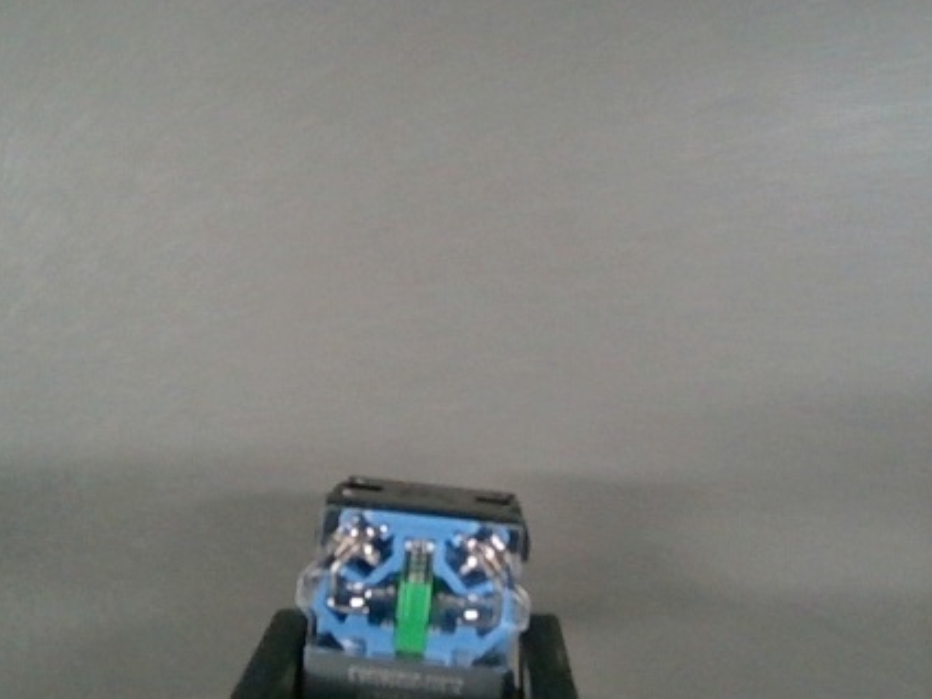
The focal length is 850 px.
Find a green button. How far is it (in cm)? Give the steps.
Pixel: (409, 636)
Edge pixels: (407, 655), (421, 542)
Apparent size = sqrt((421 - 407)^2 + (655 - 542)^2) = 114 px
Physical size: about 1.8 cm
Distance from the camera = focal length * physical size / apparent size = 850 * 1.8 / 114 = 13.4 cm
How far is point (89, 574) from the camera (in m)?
0.229
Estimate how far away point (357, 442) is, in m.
0.224
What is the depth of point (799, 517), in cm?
22.2
